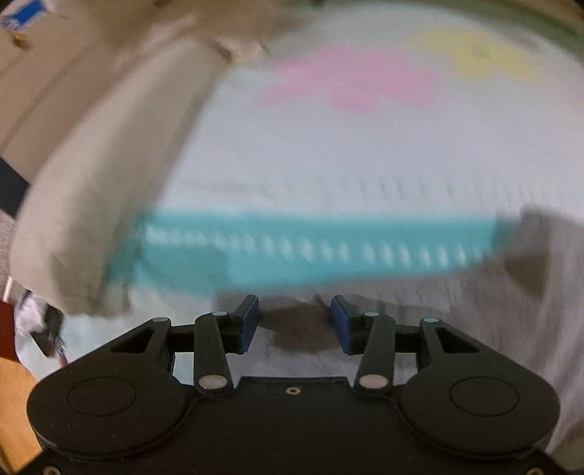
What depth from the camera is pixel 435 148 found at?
11.99 inches

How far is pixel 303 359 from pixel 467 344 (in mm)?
179

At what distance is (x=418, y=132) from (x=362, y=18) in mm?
490

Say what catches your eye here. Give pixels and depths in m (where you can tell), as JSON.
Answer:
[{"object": "pants", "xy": [474, 311], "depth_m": 0.225}, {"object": "pastel flower blanket", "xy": [347, 164], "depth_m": 0.315}, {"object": "phone", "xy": [47, 329]}, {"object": "beige pillow", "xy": [91, 182], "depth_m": 0.281}]

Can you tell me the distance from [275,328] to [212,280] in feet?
0.286

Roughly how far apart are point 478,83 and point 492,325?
1.403 feet

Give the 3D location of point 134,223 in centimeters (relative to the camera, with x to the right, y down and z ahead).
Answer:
(-21.8, -4.1, 33.3)

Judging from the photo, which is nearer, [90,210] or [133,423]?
[133,423]

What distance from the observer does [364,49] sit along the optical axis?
433 mm

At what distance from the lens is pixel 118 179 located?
31.0 cm

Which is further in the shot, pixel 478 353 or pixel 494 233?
pixel 494 233

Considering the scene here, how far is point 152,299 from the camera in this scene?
0.291 metres

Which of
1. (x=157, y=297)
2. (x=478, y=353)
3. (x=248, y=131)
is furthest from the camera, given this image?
(x=248, y=131)

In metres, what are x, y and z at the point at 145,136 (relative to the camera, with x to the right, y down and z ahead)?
(-0.223, -0.176, 0.348)

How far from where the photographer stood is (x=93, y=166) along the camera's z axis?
28.7cm

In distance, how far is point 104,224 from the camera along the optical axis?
29.5cm

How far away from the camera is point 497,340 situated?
20.8cm

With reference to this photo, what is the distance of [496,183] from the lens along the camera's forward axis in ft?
0.885
